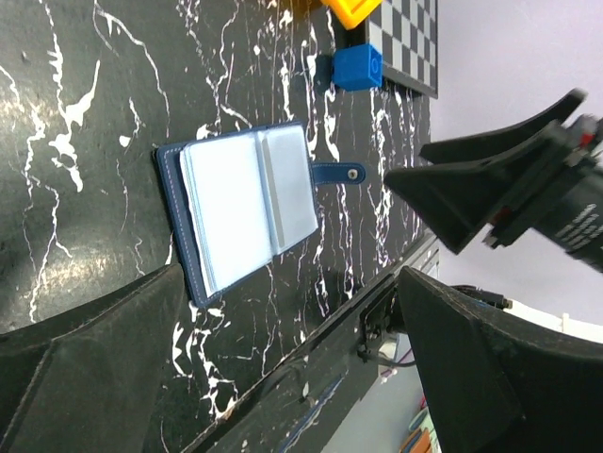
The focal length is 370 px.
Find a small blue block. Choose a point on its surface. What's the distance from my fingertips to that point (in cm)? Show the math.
Where the fingertips would meet: pixel (289, 274), depth ≈ 14.9 cm
Small blue block: pixel (359, 63), depth ≈ 35.2 cm
Forward = object depth - fingertip depth = 35.2 - 14.9 = 20.3 cm
Right of the fingertips ≈ 6.4 cm
Down from the fingertips ≈ -17.7 cm
Total distance = √(forward² + right² + down²) = √(20.3² + 6.4² + (-17.7)²) = 27.7 cm
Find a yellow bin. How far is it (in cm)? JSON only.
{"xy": [346, 16], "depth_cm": 32.6}
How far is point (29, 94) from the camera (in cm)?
15.7
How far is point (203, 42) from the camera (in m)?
0.235
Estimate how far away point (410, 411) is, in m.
0.686
